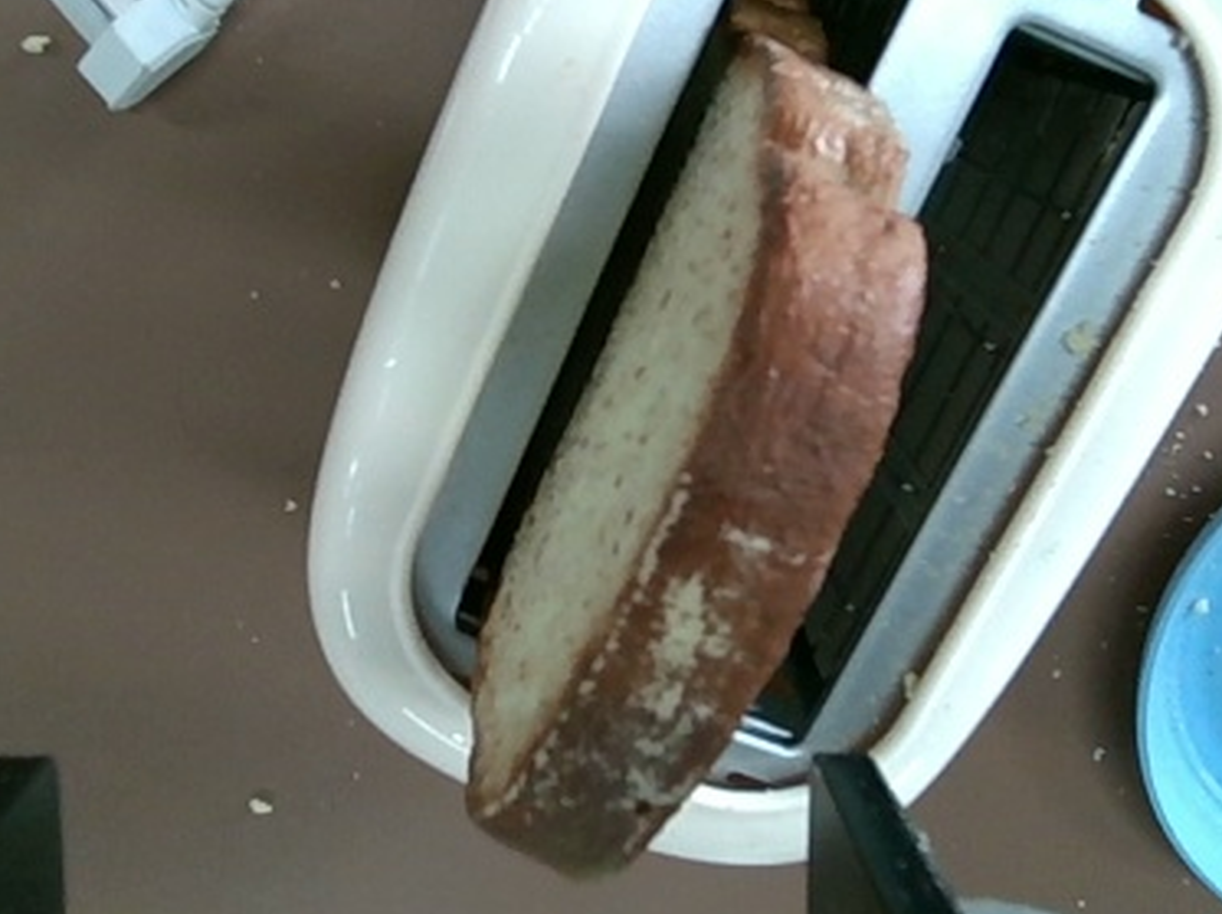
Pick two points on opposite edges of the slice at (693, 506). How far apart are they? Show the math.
Actual size ≈ 10.4 cm
Endpoints: (535, 857), (876, 102)
Apparent size = sqrt((876 - 535)^2 + (857 - 102)^2) = 828 px
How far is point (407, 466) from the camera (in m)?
0.210
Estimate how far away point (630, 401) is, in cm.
16.9
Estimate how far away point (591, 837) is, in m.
0.150
